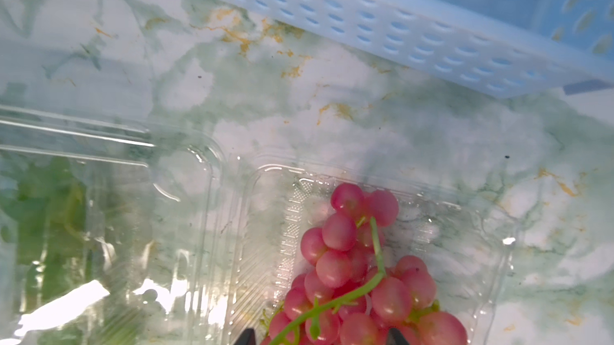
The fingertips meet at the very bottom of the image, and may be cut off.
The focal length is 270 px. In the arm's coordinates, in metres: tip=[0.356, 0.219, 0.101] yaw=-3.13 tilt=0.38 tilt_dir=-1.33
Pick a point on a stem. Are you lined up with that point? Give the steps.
Stem: pixel (361, 291)
Going straight down, the gripper lands at: (322, 284)
Gap right in the image ≈ 0.019 m
Gap up in the image ≈ 0.002 m
Image right, in the arm's axes = (cos(yaw), sin(yaw)) = (cos(-3.13), sin(-3.13)) = (-1.000, -0.012)
Image up, in the arm's axes = (-sin(yaw), cos(yaw)) = (0.012, -1.000)
Move = gap right * image right + gap up * image up = 0.019 * (-1.000, -0.012) + 0.002 * (0.012, -1.000) = (-0.019, -0.002) m
Target = tip + move = (0.356, 0.219) + (-0.019, -0.002) = (0.337, 0.217) m
Distance to move = sqrt((-0.019)^2 + (-0.002)^2) = 0.019 m
Lined up (within 0.02 m)? 0.019 < 0.02, so yes
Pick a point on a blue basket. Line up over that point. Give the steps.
Blue basket: pixel (397, 1)
Going straight down, the gripper lands at: (322, 284)
Gap right in the image ≈ 0.026 m
Gap up in the image ≈ 0.110 m
Image right, in the arm's axes = (cos(yaw), sin(yaw)) = (cos(-3.13), sin(-3.13)) = (-1.000, -0.012)
Image up, in the arm's axes = (-sin(yaw), cos(yaw)) = (0.012, -1.000)
Move = gap right * image right + gap up * image up = 0.026 * (-1.000, -0.012) + 0.110 * (0.012, -1.000) = (-0.025, -0.110) m
Target = tip + move = (0.356, 0.219) + (-0.025, -0.110) = (0.331, 0.109) m
Distance to move = sqrt((-0.025)^2 + (-0.110)^2) = 0.113 m
Lined up before moving (within 0.02 m)? 0.113 >= 0.02, so no
